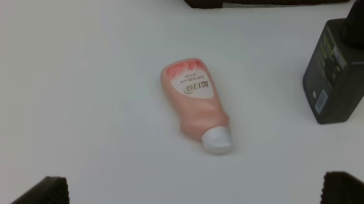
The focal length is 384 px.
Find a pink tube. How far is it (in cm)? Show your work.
Pixel: (195, 103)
Edges: (178, 117), (219, 100)
Span in the image = √((219 - 178)² + (117 - 100)²) = 44 px
Real span ≈ 4.8 cm
Distance from the camera = focal length × real span / span in the image = 384 × 4.8 / 44 = 41.9 cm
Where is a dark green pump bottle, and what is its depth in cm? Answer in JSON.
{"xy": [344, 75], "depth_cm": 35.3}
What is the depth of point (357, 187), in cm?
10.6
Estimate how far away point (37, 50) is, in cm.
47.5
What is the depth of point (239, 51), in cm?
48.3
